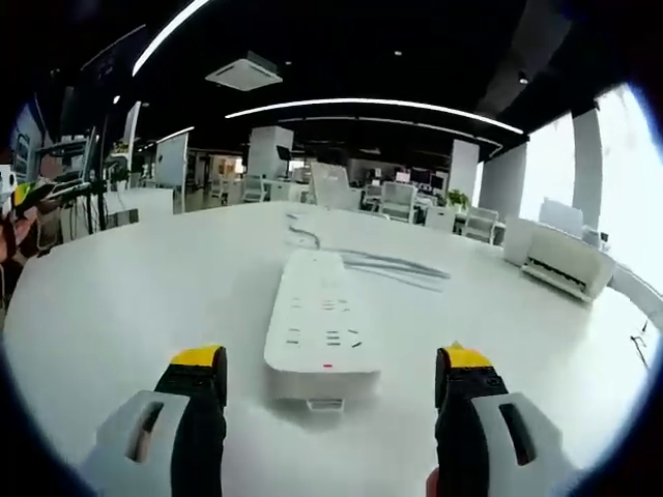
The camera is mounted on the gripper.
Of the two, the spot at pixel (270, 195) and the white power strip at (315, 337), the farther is the spot at pixel (270, 195).
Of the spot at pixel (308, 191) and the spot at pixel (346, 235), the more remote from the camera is the spot at pixel (308, 191).
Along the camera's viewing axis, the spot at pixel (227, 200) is 4.06m out.
